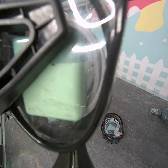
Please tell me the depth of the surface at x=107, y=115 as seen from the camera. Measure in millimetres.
about 432 mm

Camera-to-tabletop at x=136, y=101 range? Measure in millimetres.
about 512 mm

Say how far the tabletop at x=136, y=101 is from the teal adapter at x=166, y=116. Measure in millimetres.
about 118 mm

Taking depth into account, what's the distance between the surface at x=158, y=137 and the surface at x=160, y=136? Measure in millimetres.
about 9 mm

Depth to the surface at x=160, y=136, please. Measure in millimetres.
about 393 mm

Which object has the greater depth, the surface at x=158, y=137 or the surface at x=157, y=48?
the surface at x=157, y=48

